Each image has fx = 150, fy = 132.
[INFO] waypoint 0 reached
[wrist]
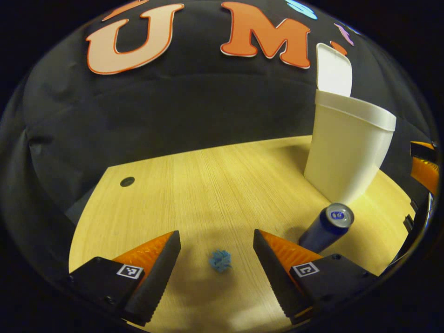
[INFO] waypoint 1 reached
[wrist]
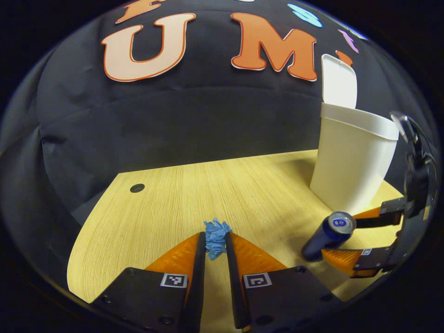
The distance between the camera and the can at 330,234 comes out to 152 millimetres.
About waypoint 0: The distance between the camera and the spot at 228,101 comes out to 452 millimetres.
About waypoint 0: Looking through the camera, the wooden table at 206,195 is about 384 millimetres away.
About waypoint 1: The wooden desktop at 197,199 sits 405 millimetres from the camera.
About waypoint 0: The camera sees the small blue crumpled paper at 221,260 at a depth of 217 millimetres.
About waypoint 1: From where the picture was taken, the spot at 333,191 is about 318 millimetres away.
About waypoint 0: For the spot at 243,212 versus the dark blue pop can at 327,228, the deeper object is the spot at 243,212.
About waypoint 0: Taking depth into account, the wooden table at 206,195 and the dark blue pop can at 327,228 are 299 millimetres apart.
